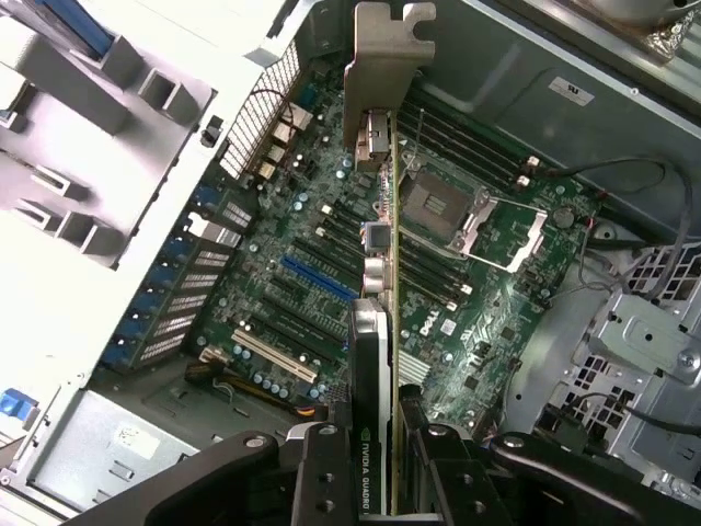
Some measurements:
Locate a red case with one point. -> This image doesn't seem to have a red case in it.
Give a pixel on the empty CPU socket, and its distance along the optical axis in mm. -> (438, 203), 414 millimetres
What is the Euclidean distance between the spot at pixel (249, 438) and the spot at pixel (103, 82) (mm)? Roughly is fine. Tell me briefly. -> roughly 445 millimetres
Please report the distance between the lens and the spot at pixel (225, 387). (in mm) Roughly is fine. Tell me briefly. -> That's 365 millimetres.
